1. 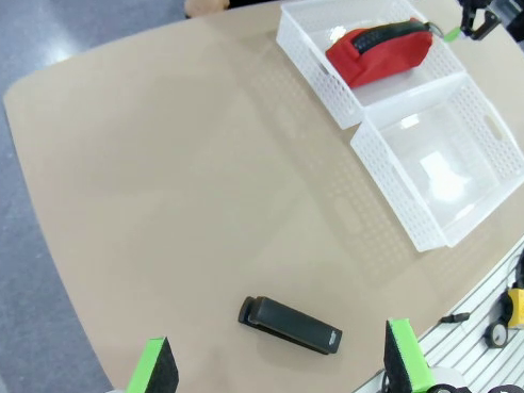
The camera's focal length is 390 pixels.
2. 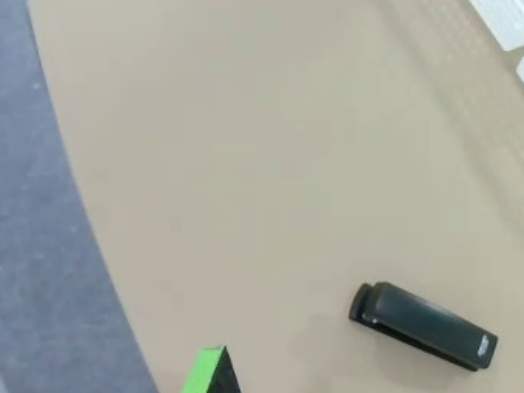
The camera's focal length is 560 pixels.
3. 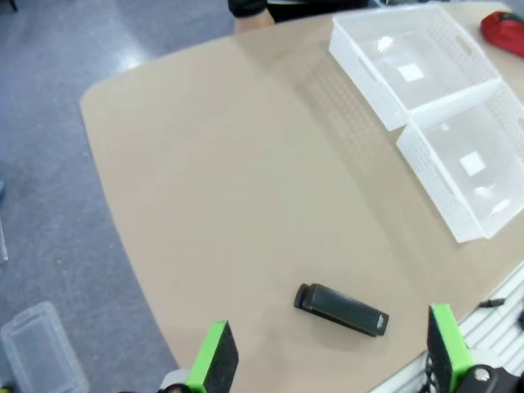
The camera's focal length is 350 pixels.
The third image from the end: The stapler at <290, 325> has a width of 3.4 cm.
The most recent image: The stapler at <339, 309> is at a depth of 41.1 cm.
